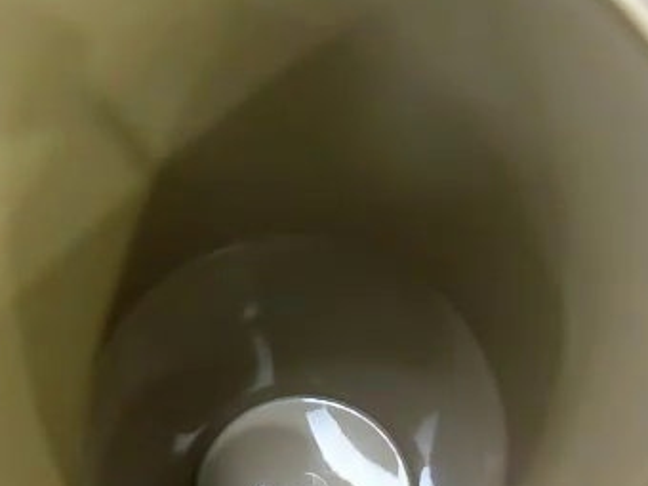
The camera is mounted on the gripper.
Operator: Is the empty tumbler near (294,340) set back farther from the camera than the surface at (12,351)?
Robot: yep
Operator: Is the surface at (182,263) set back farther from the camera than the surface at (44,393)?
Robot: yep
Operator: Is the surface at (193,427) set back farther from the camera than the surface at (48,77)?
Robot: yep
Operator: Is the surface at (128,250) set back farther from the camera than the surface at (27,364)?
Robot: yep
